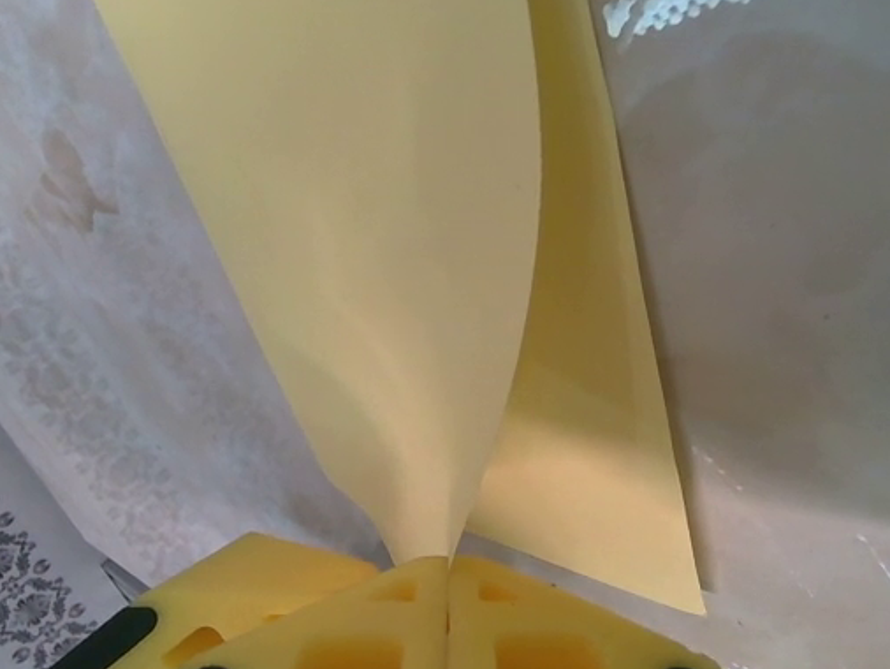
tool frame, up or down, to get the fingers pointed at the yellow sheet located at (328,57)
Shift up.
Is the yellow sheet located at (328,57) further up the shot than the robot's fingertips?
Yes.
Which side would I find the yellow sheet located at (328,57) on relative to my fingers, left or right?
Looks like left.
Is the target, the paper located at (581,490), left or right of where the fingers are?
Right, judging by the image.
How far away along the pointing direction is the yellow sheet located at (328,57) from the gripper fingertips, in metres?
About 0.032 metres.
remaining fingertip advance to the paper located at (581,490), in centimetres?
2.0 centimetres from the fingertips.
